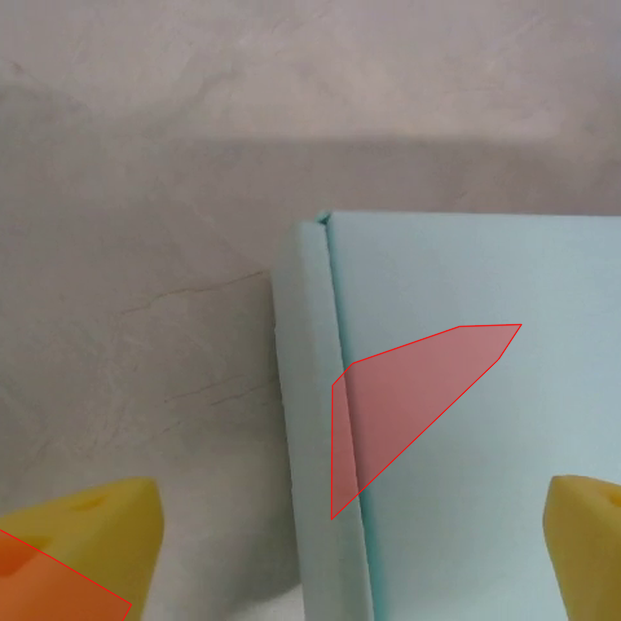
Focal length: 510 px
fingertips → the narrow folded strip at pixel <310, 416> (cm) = 2.8
